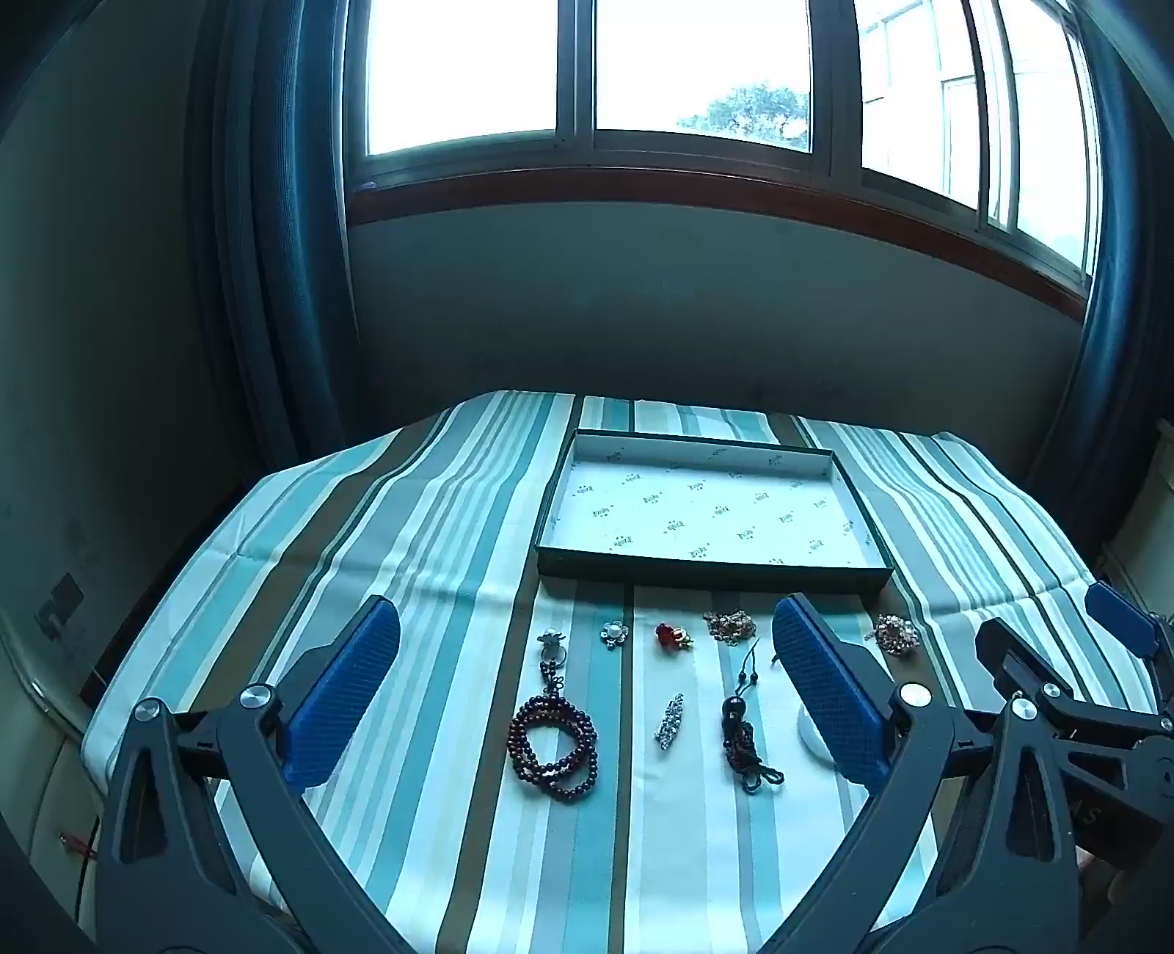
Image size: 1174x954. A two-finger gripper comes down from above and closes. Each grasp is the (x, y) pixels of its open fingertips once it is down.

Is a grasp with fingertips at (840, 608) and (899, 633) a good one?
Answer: No

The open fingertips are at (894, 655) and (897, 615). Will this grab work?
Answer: Yes

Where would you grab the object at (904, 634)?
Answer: [[865, 623], [923, 645]]

